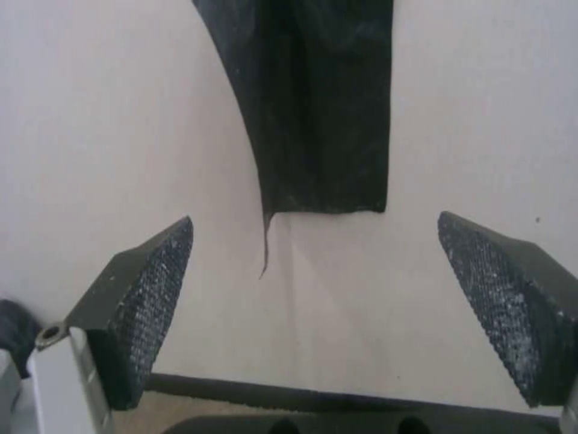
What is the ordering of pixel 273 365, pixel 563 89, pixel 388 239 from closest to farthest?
pixel 563 89 < pixel 388 239 < pixel 273 365

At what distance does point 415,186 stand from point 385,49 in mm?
150

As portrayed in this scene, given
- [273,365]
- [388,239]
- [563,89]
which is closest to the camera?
[563,89]

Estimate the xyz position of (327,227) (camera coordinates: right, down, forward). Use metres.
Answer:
(0.062, 0.013, 0.471)

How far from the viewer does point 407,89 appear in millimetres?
355

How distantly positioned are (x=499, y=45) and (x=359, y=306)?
35.4 cm

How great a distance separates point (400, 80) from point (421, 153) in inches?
3.22

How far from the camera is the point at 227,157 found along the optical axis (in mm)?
447

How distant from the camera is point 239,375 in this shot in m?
0.696

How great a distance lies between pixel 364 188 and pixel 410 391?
0.374 metres

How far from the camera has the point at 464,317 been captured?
485mm

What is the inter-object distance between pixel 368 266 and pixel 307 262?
0.337 feet

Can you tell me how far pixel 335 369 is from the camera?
0.613 m

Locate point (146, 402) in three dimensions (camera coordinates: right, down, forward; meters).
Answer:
(-0.374, 0.368, 0.758)

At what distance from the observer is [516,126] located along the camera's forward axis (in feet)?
1.133

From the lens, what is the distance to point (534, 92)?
0.325 meters

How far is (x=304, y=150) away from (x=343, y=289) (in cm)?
20.8

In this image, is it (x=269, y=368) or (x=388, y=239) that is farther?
(x=269, y=368)

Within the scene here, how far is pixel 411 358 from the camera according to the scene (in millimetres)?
554

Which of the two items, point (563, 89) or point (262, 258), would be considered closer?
point (563, 89)

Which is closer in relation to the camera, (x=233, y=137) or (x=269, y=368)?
(x=233, y=137)

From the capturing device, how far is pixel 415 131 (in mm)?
377

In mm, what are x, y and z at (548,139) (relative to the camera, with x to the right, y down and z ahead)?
(312, -69, 343)
